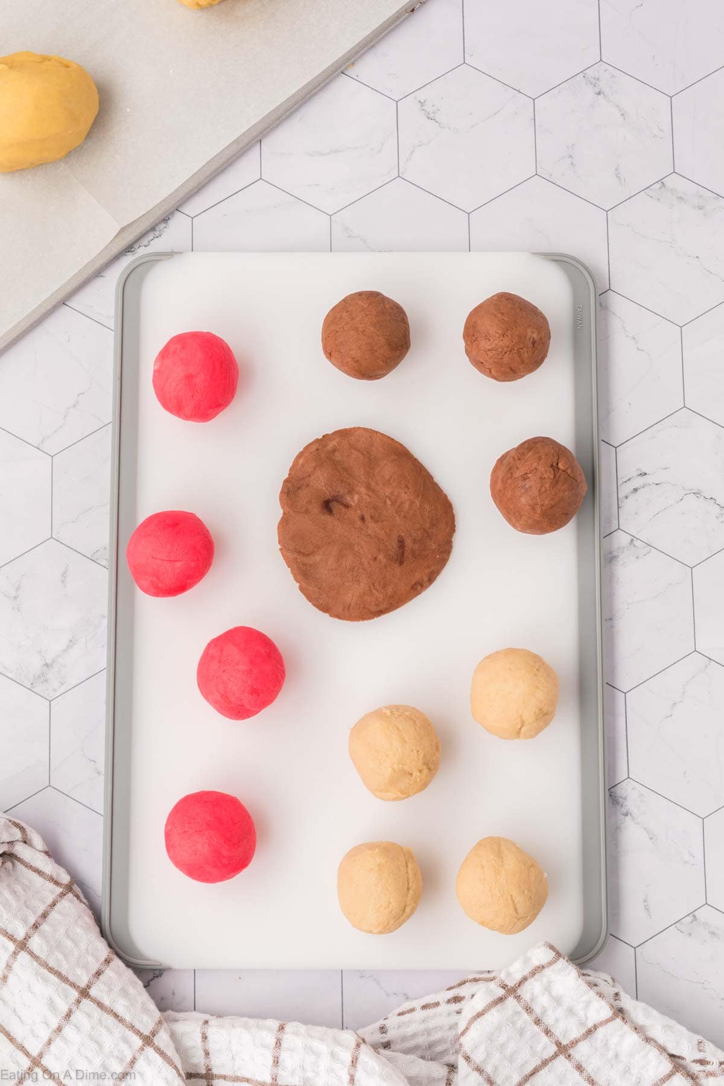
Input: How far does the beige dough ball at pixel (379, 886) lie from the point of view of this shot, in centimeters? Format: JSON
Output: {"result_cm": 56.9}
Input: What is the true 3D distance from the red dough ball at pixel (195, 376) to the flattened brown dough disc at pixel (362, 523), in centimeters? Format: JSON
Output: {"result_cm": 11.4}
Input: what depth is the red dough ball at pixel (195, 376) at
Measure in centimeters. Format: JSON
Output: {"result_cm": 59.1}
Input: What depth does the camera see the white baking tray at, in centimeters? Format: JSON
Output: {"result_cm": 61.4}
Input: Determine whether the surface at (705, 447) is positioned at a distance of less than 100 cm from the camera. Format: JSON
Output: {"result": true}
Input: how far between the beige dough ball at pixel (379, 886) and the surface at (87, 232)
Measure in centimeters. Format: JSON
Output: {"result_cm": 38.3}
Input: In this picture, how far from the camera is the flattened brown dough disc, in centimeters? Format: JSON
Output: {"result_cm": 60.2}
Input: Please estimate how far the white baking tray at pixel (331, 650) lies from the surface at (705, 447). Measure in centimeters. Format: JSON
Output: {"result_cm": 23.4}
